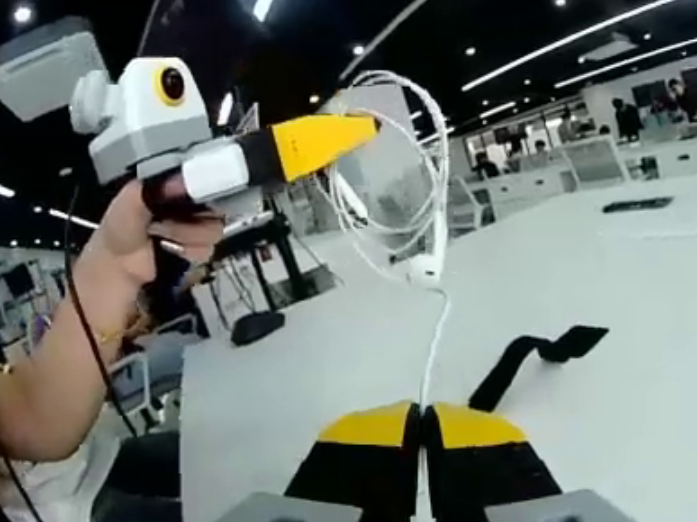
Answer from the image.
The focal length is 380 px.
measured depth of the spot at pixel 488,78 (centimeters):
443.2
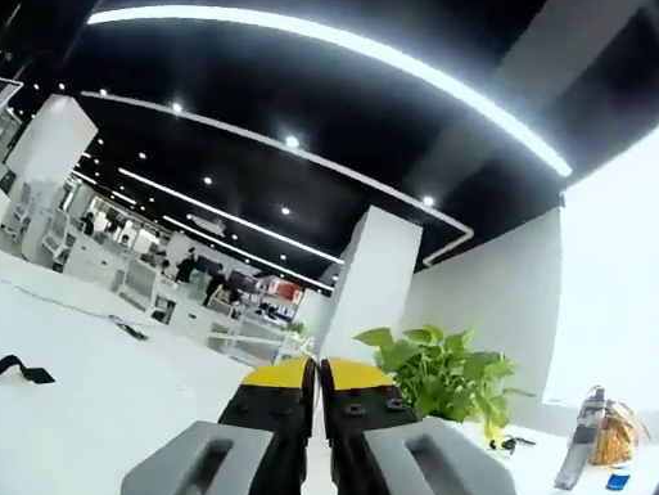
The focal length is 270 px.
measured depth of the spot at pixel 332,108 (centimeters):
223.4
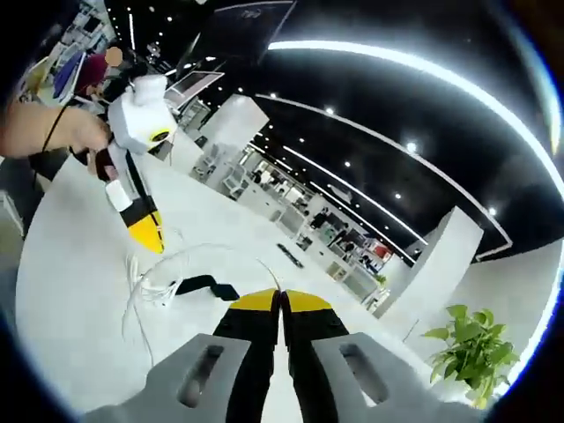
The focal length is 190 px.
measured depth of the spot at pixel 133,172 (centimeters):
16.5
